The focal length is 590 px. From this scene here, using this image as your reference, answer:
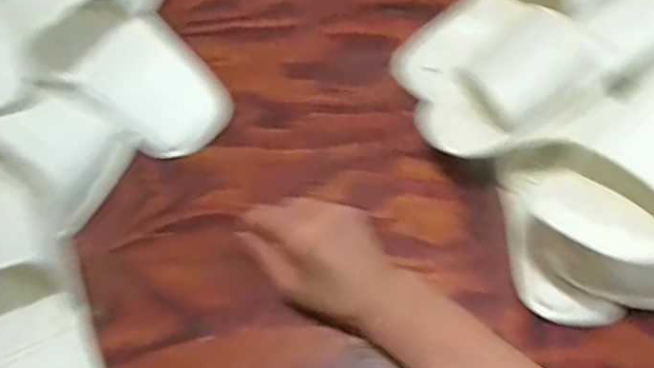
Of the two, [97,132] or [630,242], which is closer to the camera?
[630,242]

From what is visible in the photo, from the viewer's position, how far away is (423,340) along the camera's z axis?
1.287 feet

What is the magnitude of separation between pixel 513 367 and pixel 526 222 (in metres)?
0.110

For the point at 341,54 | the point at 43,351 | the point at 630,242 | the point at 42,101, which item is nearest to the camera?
the point at 630,242

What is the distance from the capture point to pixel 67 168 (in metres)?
0.508

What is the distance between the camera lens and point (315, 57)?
1.905ft

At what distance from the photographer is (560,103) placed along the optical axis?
1.424 ft

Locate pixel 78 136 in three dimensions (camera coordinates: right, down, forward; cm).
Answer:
(-19.5, -3.5, 51.0)

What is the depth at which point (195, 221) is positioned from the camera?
502mm

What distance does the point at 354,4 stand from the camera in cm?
60.7

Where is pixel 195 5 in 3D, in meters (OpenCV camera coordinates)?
(-0.124, -0.171, 0.619)

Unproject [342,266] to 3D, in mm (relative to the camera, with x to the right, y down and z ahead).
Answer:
(12, 57, 402)

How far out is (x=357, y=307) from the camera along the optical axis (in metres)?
0.405

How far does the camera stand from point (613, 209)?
14.32 inches

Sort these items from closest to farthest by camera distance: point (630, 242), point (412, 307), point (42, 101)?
point (630, 242)
point (412, 307)
point (42, 101)

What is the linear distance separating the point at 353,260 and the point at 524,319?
0.138m

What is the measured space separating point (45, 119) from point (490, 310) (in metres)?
0.373

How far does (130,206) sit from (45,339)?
119 mm

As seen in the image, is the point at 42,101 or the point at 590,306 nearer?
the point at 590,306

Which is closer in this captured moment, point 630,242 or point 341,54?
point 630,242

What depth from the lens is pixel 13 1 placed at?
1.810 feet

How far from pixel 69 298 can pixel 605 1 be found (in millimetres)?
491
